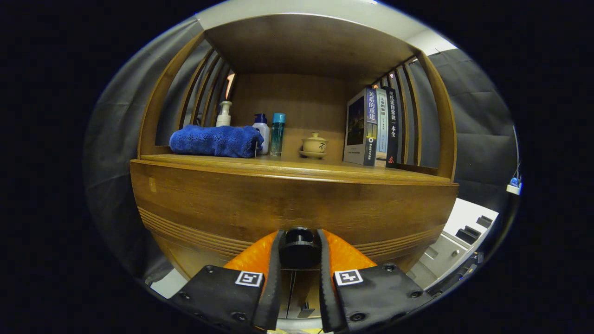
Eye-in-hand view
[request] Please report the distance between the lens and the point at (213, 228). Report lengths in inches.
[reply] It's about 5.8 inches away.
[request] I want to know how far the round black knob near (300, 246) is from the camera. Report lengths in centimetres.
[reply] Approximately 11.2 centimetres.
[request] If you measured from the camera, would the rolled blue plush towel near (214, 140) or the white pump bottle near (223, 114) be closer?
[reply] The rolled blue plush towel is nearer the lens.
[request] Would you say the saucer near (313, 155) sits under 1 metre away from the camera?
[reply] yes
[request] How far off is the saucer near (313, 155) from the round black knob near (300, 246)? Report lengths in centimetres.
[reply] ~36.4 centimetres
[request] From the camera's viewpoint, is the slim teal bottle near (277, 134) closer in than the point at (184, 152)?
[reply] no
